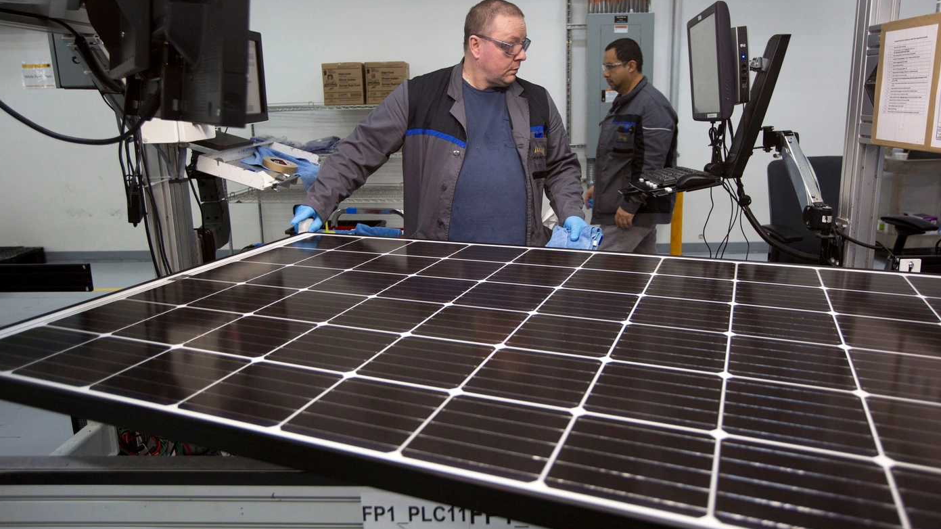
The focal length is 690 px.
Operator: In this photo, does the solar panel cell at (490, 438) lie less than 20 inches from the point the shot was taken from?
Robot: no
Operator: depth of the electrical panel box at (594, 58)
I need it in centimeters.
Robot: The depth is 352.1 centimeters.
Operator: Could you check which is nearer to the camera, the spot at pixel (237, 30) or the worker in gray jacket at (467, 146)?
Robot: That would be the spot at pixel (237, 30).
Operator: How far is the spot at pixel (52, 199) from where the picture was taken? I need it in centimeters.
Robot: 398.5 centimeters.
